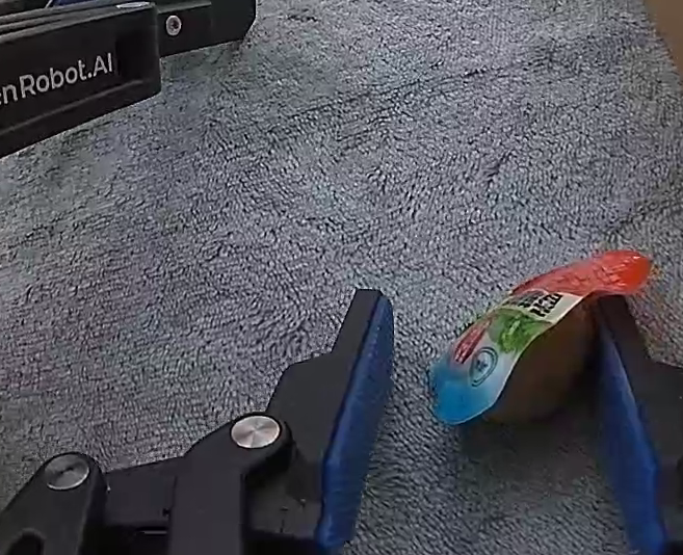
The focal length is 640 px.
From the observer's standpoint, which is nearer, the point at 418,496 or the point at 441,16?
the point at 418,496

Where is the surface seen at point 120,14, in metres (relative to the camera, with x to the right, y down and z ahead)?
(-0.042, -0.044, 0.103)

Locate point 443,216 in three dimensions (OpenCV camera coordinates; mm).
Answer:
(23, -14, 143)

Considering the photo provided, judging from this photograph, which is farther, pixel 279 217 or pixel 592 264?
pixel 279 217

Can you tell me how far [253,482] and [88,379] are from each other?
87 millimetres

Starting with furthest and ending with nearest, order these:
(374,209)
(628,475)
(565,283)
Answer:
1. (374,209)
2. (565,283)
3. (628,475)

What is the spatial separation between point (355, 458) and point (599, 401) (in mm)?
48

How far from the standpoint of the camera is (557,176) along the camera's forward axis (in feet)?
0.454

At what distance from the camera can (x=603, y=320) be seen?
4.07 inches

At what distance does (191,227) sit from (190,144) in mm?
26

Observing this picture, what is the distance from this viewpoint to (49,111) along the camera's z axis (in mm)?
98

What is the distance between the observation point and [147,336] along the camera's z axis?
0.151m

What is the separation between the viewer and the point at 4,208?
0.602 ft

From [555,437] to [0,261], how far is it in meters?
0.158

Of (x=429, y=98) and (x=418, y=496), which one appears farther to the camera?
(x=429, y=98)

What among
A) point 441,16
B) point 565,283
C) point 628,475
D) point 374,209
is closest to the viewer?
point 628,475

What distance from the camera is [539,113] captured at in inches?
5.78

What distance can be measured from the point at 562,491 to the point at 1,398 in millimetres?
140

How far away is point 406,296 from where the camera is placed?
0.451ft

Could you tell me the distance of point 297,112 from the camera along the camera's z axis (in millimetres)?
167

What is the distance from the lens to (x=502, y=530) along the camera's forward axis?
0.113m

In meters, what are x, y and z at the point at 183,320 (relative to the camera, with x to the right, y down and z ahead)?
(-0.038, 0.011, 0.150)
